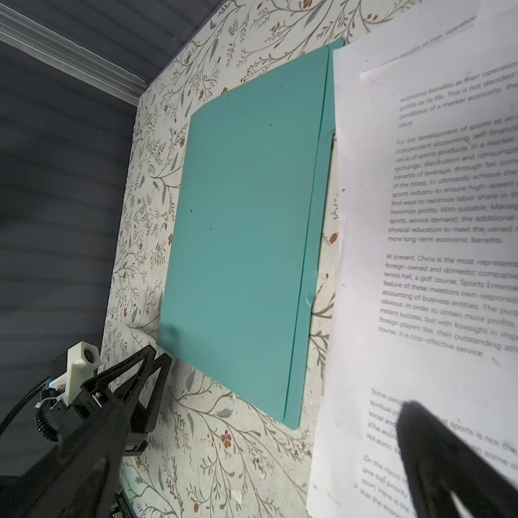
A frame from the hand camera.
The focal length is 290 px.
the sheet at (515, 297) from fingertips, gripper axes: right 13cm, up 1cm, forward 5cm
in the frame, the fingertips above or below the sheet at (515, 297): below
